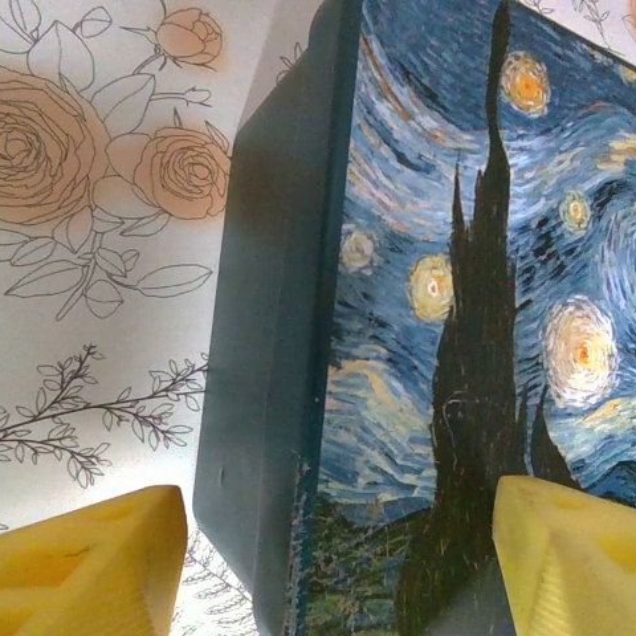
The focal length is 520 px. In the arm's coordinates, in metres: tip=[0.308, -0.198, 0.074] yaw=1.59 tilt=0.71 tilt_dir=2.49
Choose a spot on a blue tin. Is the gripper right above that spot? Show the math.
Blue tin: at (563, 265)
Where the gripper would land: (339, 507)
Offset right in the picture ≈ 0.045 m
Offset up in the picture ≈ 0.045 m
Picture right, in the arm's axes = (cos(yaw), sin(yaw)) = (cos(1.59), sin(1.59)) = (-0.019, 1.000)
Picture up, in the arm's axes = (-sin(yaw), cos(yaw)) = (-1.000, -0.019)
Move = offset right × picture right + offset up × picture up = 0.045 × (-0.019, 1.000) + 0.045 × (-1.000, -0.019) = (-0.046, 0.044) m
New position = tip + move = (0.308, -0.198) + (-0.046, 0.044) = (0.262, -0.154) m
Distance to move = √((-0.046)² + 0.044²) = 0.064 m
Lined up (within 0.02 m)? 0.064 ≥ 0.02, so no
